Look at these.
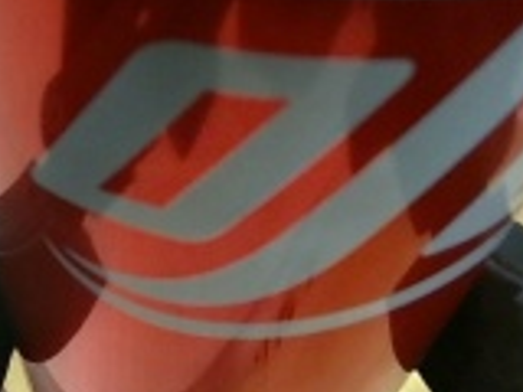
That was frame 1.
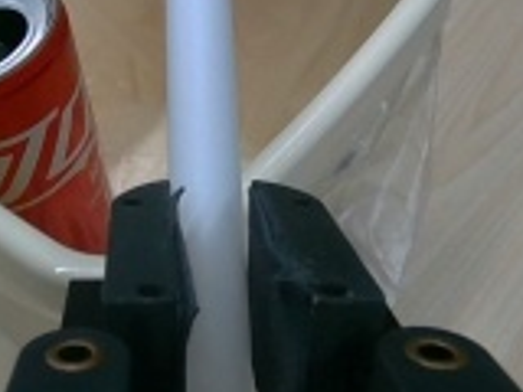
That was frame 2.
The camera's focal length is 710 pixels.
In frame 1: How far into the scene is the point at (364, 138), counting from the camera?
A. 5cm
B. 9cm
A. 5cm
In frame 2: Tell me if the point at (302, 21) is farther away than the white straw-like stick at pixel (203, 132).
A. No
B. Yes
B. Yes
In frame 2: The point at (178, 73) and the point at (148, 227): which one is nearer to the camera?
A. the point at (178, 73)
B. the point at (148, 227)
B. the point at (148, 227)
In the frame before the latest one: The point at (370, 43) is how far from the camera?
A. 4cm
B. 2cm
A. 4cm
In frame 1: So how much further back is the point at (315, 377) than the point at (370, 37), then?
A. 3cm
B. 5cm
A. 3cm
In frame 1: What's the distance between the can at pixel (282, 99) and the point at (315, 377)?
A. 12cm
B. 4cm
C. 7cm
B. 4cm
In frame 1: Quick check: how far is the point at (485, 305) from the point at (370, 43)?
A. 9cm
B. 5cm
B. 5cm
